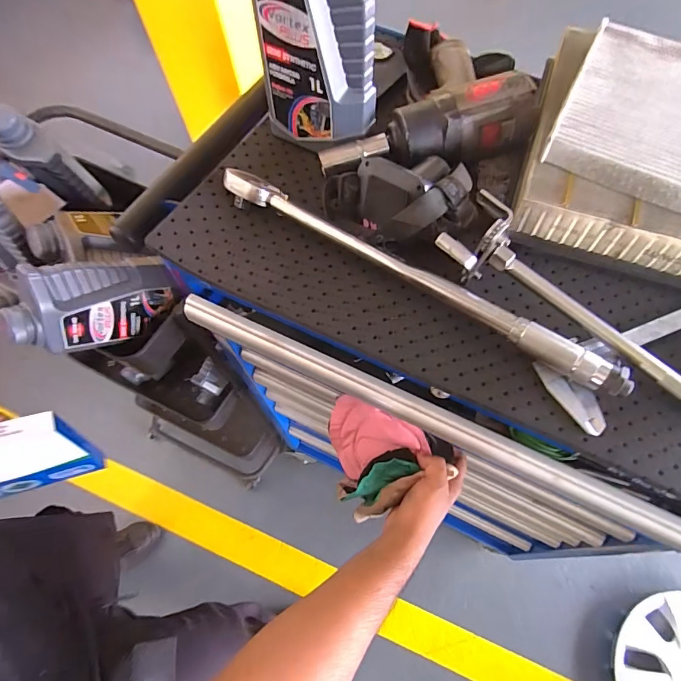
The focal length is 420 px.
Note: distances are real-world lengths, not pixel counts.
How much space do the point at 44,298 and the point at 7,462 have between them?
269 mm

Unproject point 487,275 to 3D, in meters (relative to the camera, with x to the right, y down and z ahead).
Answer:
(0.155, -0.065, 0.433)

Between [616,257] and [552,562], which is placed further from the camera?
[552,562]

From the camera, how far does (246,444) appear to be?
117.0cm

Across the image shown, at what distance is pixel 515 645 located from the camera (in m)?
0.966

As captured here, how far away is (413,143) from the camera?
47.9 cm

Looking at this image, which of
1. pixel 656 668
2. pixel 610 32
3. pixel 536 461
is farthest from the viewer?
pixel 656 668

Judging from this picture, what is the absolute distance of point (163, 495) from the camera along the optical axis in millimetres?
1246

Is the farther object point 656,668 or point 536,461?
point 656,668

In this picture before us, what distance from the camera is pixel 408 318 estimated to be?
0.412m

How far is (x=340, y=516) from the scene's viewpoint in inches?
46.33

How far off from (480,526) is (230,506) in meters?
0.750

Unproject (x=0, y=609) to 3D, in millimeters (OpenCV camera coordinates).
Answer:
(-253, 205, 324)

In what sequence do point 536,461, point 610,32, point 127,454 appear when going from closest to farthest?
point 536,461 < point 610,32 < point 127,454

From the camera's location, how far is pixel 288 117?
50.0 centimetres

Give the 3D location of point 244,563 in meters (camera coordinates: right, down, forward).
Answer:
(-0.263, 0.629, 1.139)

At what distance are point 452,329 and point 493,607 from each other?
1005mm

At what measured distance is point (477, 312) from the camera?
38.2cm

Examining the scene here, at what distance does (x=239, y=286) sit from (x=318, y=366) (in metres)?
0.111

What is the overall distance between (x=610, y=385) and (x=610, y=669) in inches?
43.98

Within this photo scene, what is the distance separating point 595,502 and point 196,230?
0.483 metres

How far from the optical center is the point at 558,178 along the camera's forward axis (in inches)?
16.42

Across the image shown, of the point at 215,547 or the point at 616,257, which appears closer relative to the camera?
the point at 616,257
